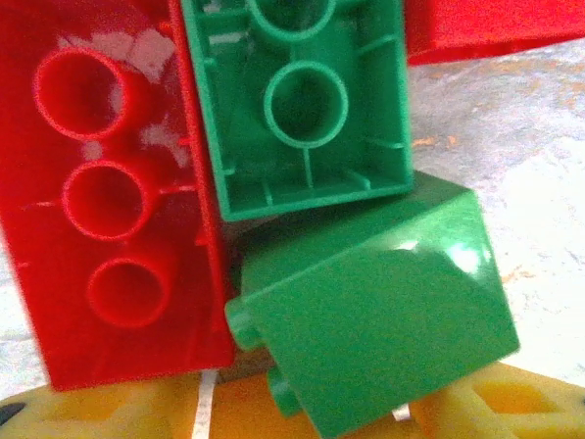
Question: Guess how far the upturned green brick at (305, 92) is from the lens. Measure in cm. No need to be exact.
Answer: 7

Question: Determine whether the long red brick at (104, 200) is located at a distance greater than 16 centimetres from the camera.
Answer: no

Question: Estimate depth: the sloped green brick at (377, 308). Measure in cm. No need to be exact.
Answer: 6

